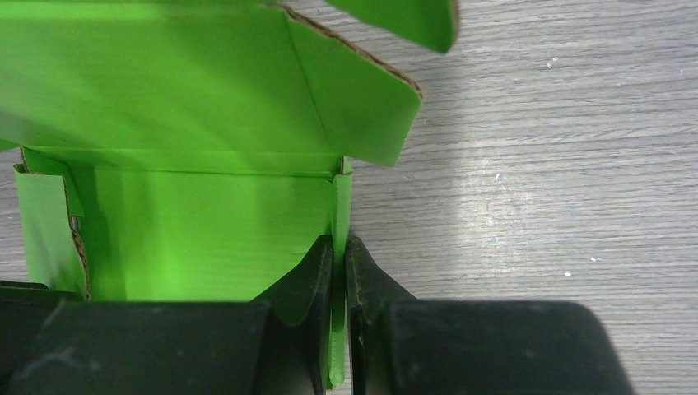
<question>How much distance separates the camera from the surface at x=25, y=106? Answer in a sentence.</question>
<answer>Judging by eye, the surface at x=25, y=106 is 9.9cm from the camera.</answer>
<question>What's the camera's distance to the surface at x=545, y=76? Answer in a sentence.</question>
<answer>The surface at x=545, y=76 is at a depth of 13.7cm.</answer>
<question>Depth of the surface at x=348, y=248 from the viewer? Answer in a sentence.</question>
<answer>Measured from the camera, the surface at x=348, y=248 is 12.7cm away.</answer>
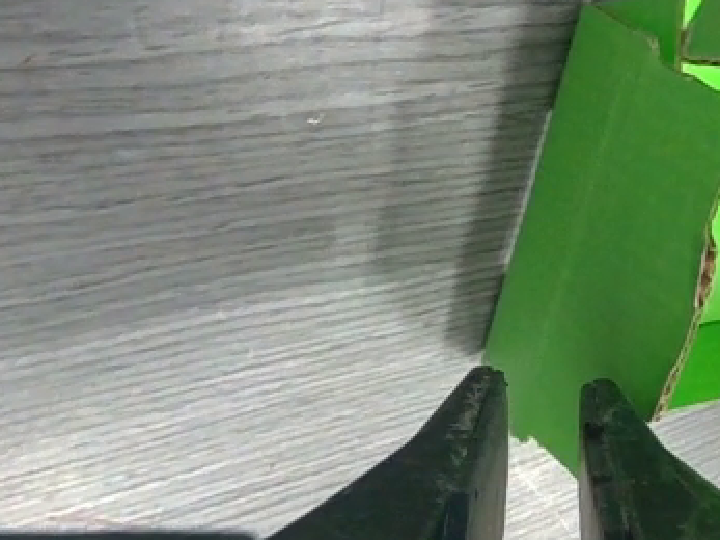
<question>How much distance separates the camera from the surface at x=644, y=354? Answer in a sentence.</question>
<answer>Judging by eye, the surface at x=644, y=354 is 14.6cm from the camera.</answer>
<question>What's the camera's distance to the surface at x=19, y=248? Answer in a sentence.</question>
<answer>The surface at x=19, y=248 is at a depth of 13.9cm.</answer>
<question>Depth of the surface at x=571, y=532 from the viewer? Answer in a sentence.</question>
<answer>Measured from the camera, the surface at x=571, y=532 is 25.0cm away.</answer>
